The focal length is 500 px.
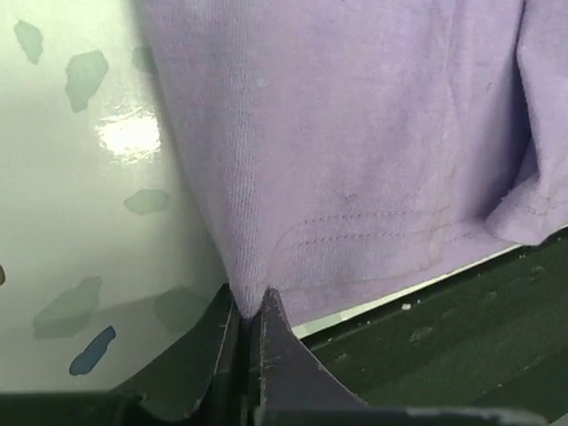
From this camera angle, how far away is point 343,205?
15.9 centimetres

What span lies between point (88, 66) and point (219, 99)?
0.103ft

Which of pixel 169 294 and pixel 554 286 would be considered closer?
pixel 169 294

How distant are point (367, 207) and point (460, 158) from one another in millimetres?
43

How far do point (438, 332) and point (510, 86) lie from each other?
0.098 metres

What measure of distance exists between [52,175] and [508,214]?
156mm

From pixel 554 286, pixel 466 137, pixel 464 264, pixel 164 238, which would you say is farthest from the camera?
pixel 554 286

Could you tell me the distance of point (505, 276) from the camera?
214 millimetres

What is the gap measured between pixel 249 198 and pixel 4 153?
0.058 metres

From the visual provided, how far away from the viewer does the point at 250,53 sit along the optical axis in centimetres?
12.5

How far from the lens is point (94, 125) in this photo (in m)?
0.119

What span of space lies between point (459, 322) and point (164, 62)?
15.6 centimetres

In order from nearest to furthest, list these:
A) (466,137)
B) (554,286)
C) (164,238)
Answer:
(164,238) < (466,137) < (554,286)

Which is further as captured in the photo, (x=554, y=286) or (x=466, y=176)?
(x=554, y=286)

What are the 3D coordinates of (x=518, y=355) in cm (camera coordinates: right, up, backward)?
(11.0, -6.7, -23.4)

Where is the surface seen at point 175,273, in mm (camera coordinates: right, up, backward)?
(-30, -17, -141)

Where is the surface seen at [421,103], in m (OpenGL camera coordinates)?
(0.044, 0.035, -0.161)

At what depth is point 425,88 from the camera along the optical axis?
160 mm

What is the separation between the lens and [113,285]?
0.436ft

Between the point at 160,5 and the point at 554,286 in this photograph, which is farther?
the point at 554,286

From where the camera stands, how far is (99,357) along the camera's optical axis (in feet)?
0.449

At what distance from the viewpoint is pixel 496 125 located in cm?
18.3

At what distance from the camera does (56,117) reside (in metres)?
0.114
